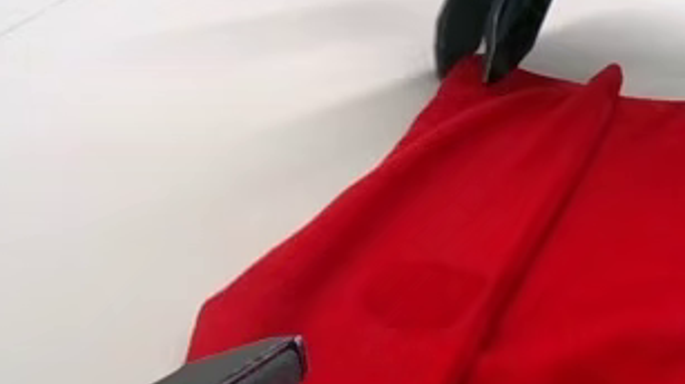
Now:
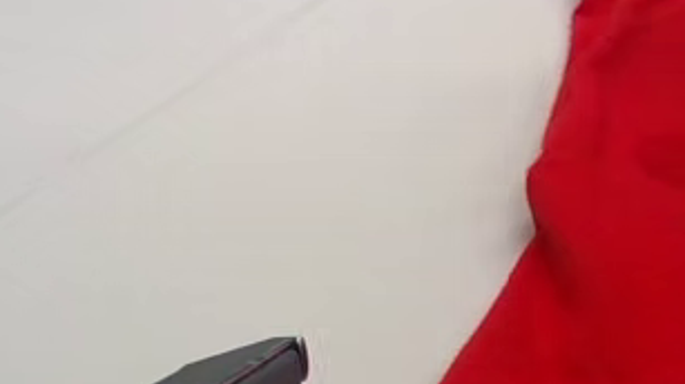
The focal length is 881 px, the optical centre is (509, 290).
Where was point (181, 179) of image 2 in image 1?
out of view
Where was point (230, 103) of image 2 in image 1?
out of view
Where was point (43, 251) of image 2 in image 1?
out of view
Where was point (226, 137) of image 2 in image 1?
out of view
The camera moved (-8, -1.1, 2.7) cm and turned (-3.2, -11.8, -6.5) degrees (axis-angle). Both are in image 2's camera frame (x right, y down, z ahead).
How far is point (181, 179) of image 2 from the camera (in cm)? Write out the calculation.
Match in image 1: out of view, so can't triangulate
Depth ≈ 30.7 cm
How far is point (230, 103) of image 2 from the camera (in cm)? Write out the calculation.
Match in image 1: out of view, so can't triangulate
Depth ≈ 35.6 cm
